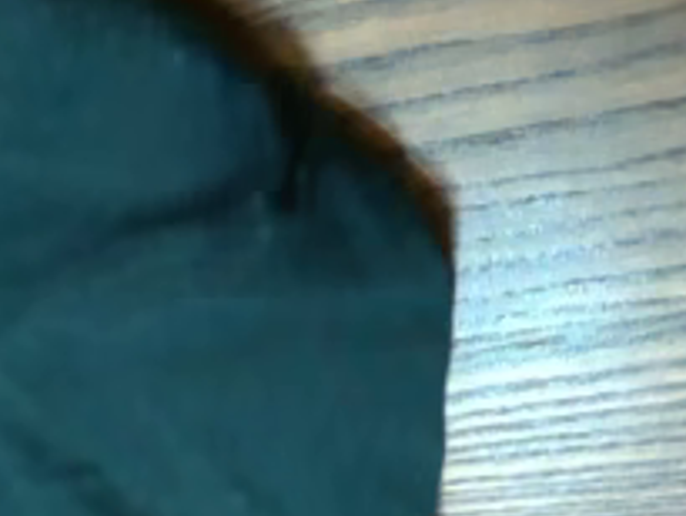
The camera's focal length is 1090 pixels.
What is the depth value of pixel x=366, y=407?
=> 23.0 centimeters
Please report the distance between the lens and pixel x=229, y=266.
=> 21.7 centimeters
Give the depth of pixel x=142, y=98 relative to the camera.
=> 20.1 centimeters
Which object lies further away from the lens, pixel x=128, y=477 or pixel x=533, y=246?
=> pixel x=128, y=477
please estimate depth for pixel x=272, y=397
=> 23.5 centimeters
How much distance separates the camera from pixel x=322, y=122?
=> 19.6 centimeters
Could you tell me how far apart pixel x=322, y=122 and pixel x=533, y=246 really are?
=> 4.4 centimeters
